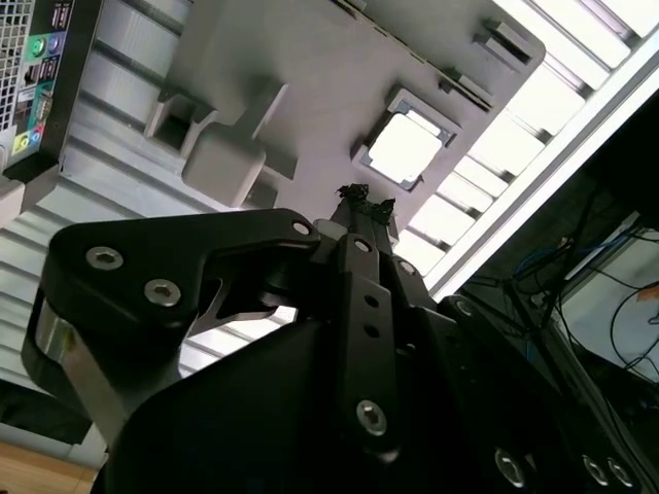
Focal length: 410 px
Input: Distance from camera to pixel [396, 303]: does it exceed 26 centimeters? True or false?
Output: False
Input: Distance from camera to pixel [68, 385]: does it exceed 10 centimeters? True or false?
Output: False
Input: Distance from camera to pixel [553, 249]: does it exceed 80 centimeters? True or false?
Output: True
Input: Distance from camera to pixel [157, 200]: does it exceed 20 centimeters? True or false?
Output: True
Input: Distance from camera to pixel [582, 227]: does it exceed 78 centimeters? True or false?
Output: True
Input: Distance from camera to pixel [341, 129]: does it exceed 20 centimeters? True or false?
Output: True
